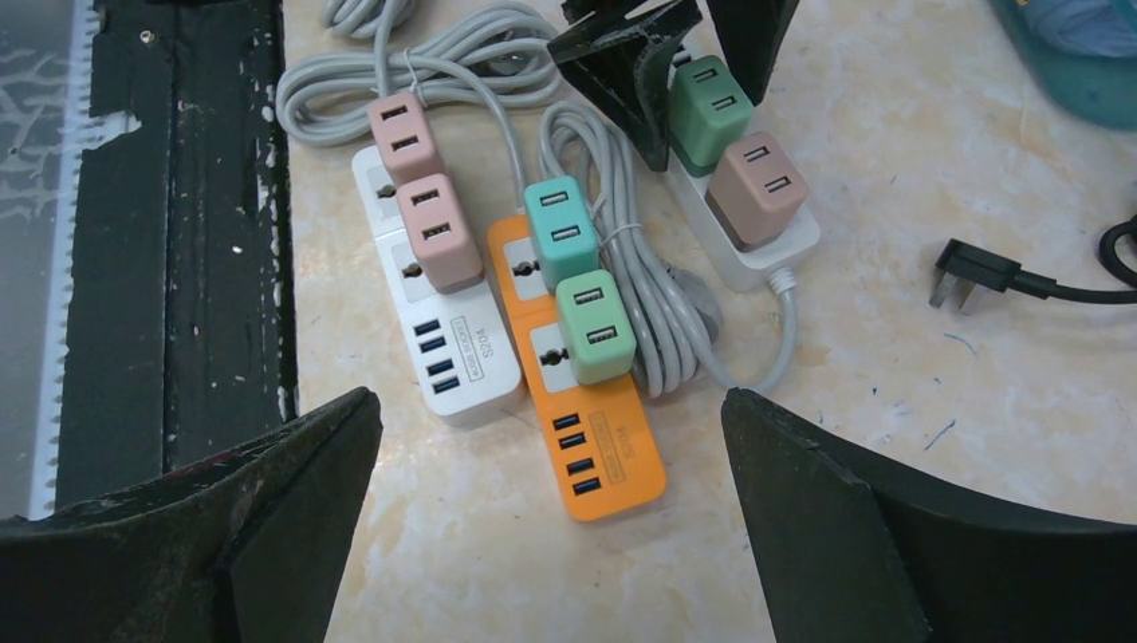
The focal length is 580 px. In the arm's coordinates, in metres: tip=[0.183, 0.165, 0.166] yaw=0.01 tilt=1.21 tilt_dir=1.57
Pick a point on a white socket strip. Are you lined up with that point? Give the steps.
White socket strip: at (467, 369)
Where the gripper would land if lowered straight down: (554, 460)
Gap right in the picture ≈ -0.044 m
Gap up in the picture ≈ 0.043 m
Picture right, in the arm's axes = (cos(yaw), sin(yaw)) = (cos(0.01), sin(0.01)) = (1.000, 0.010)
Picture up, in the arm's axes = (-sin(yaw), cos(yaw)) = (-0.010, 1.000)
Move = gap right × picture right + gap up × picture up = -0.044 × (1.000, 0.010) + 0.043 × (-0.010, 1.000) = (-0.044, 0.043) m
Goal = tip + move = (0.183, 0.165) + (-0.044, 0.043) = (0.139, 0.208) m
Distance to move = √((-0.044)² + 0.043²) = 0.062 m
Lined up (within 0.02 m)? 0.062 ≥ 0.02, so no
